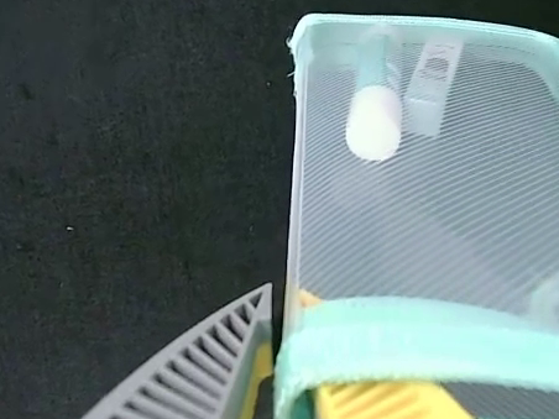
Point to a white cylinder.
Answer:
(371, 122)

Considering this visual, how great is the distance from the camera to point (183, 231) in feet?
0.889

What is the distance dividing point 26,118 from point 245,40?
0.368 ft

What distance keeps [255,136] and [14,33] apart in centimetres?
12.8

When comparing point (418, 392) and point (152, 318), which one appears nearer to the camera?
point (418, 392)

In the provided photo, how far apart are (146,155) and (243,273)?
7.3 cm

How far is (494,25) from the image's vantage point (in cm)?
24.9

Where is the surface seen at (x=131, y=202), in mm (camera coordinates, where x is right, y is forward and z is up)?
(-71, 274, 4)

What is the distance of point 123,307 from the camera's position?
0.272 meters

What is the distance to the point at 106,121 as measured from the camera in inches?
10.87

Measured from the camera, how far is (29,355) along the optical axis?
0.904 ft

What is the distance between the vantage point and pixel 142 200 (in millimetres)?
273

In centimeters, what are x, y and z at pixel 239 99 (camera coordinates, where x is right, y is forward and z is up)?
(-1.9, 27.1, 5.3)

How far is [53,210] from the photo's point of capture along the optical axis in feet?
0.908

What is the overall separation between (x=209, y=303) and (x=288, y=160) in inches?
3.07

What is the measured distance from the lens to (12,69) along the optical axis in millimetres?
281

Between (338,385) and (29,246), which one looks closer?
(338,385)
